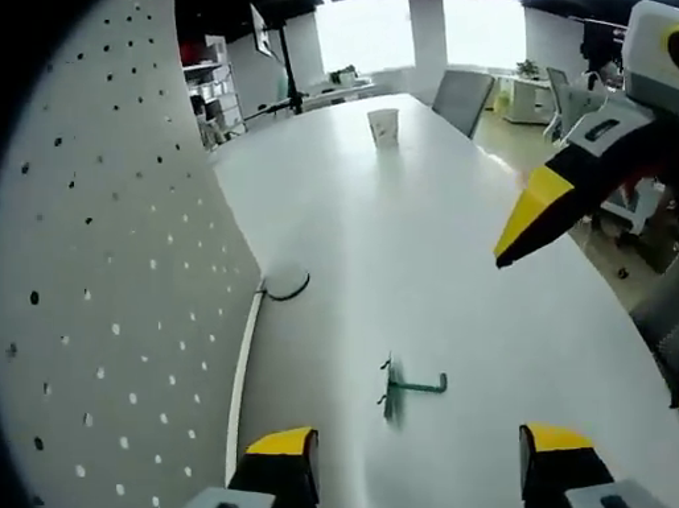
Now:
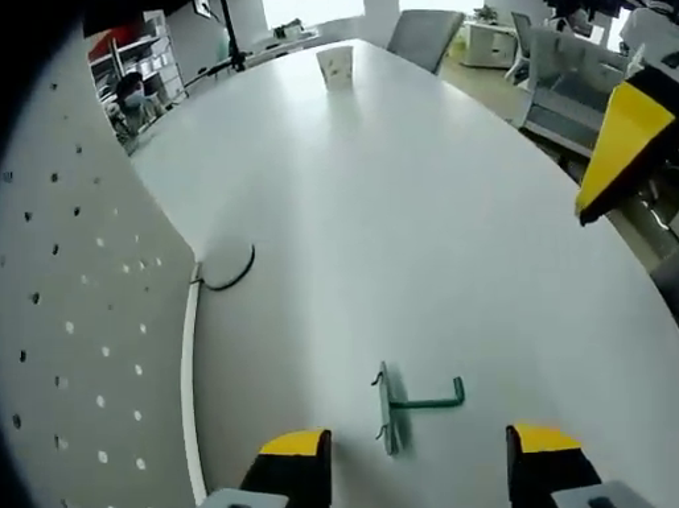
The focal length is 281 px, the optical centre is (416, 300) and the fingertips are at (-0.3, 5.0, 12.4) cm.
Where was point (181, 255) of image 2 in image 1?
[249, 267]
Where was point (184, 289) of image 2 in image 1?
[249, 297]
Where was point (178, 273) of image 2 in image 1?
[246, 283]
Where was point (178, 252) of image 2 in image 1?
[247, 264]
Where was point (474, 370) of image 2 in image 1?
[463, 367]
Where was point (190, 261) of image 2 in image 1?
[257, 275]
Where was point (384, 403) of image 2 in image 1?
[387, 382]
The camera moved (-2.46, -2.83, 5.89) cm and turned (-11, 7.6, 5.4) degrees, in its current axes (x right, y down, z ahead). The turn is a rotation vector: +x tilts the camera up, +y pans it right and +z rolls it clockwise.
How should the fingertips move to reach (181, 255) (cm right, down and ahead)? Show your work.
Match in image 1: (249, 267)
Lens distortion: too large to triangulate
Depth by eye ≈ 15.8 cm
Right of the camera ≈ -18.2 cm
Down from the camera ≈ -3.5 cm
Offset = (right, down, depth) - fingertips = (-18.2, -3.5, 15.8) - (-0.3, 5.0, 12.4) = (-17.9, -8.5, 3.4) cm
Between the fingers? no
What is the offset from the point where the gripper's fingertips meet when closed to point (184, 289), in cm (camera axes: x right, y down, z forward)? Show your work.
Match in image 1: (249, 297)
Lens distortion: too large to triangulate
Depth by eye ≈ 15.6 cm
Right of the camera ≈ -17.4 cm
Down from the camera ≈ -0.8 cm
Offset = (right, down, depth) - fingertips = (-17.4, -0.8, 15.6) - (-0.3, 5.0, 12.4) = (-17.1, -5.8, 3.2) cm
Between the fingers? no
